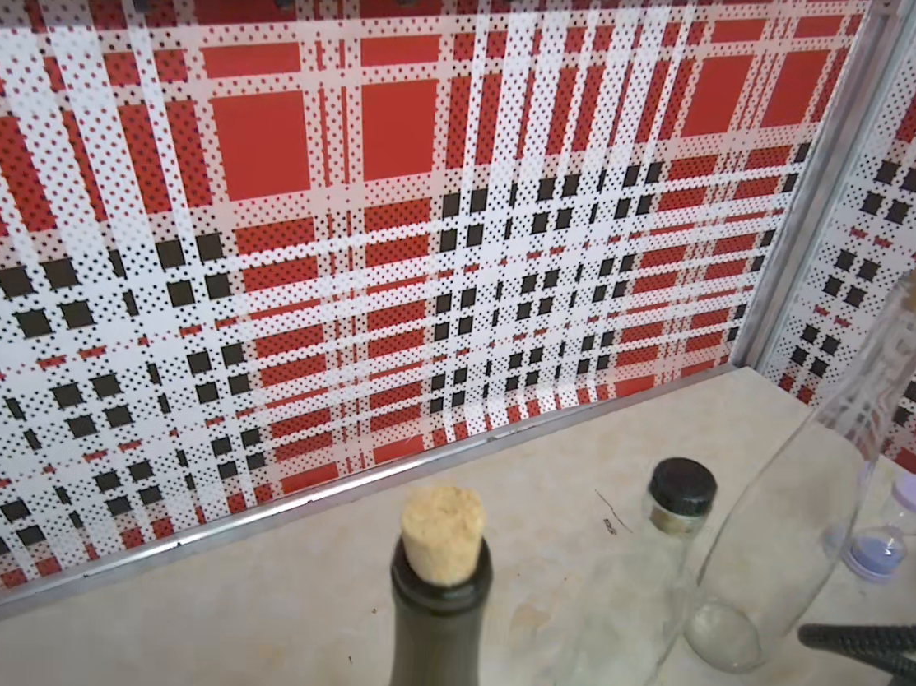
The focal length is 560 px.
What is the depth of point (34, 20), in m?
0.332
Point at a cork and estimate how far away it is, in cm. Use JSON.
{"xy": [444, 518], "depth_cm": 14.5}
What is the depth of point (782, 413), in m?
0.735
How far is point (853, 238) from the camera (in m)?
0.696
